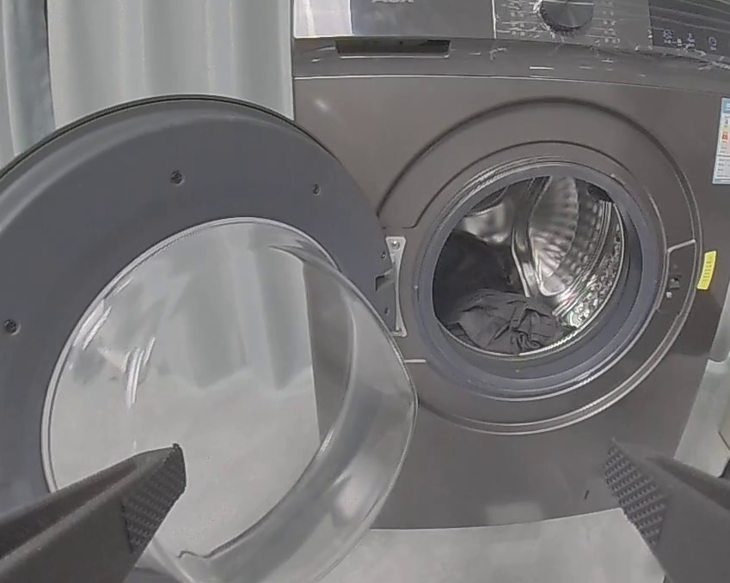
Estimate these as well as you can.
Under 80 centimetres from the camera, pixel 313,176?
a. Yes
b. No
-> a. Yes
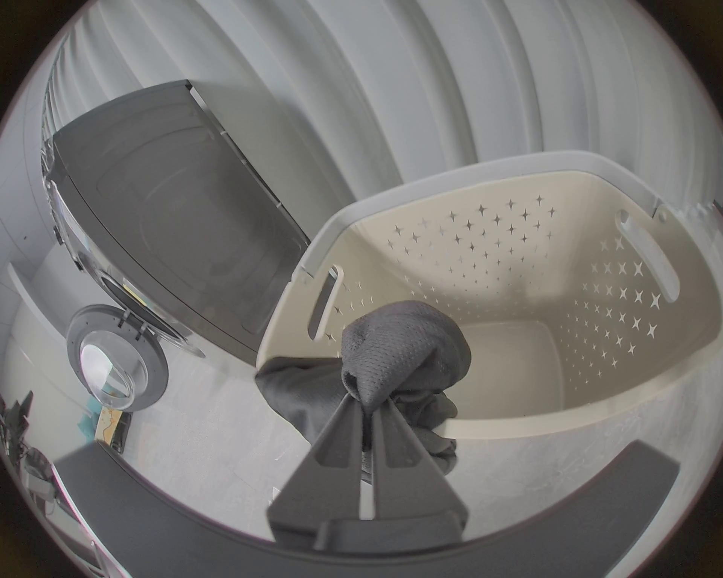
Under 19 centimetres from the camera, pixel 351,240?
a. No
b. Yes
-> a. No
